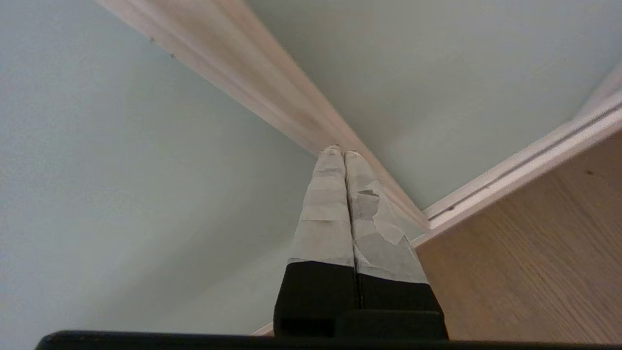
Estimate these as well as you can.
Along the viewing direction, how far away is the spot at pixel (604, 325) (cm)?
62.5 cm
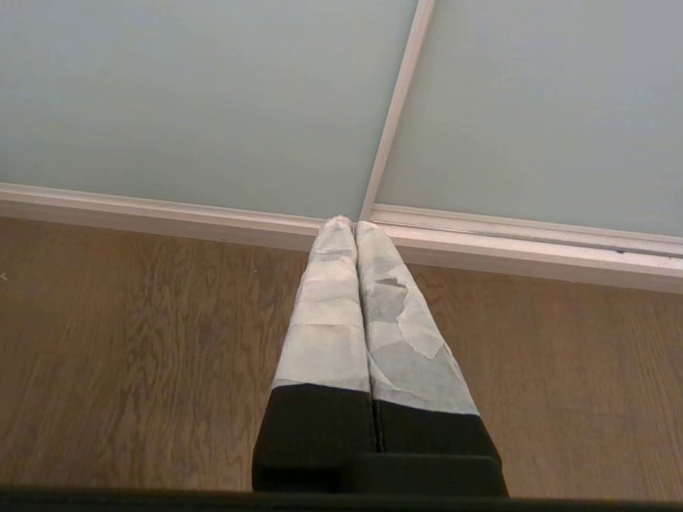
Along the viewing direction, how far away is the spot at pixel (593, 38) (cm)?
43.0 cm
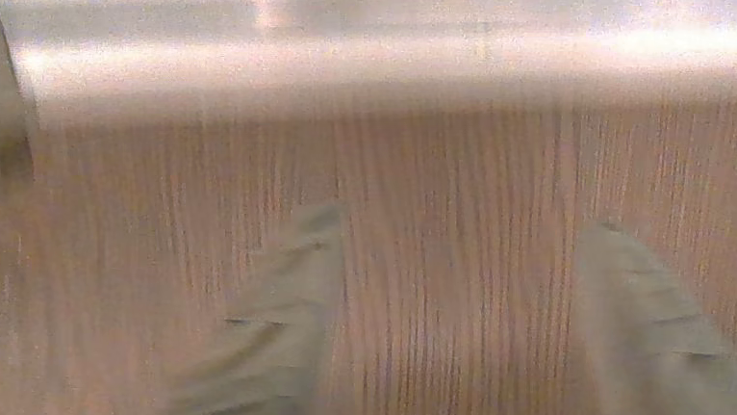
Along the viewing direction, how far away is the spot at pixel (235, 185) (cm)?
34.0 cm
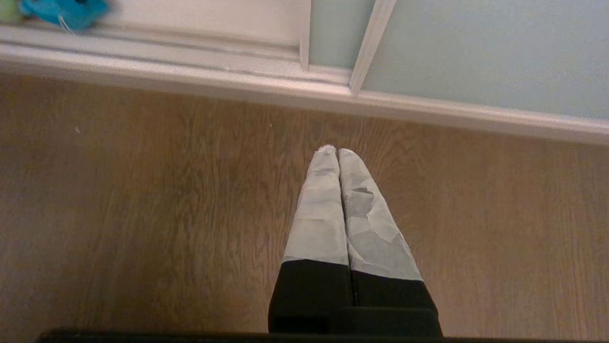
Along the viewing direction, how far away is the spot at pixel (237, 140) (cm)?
67.6 cm
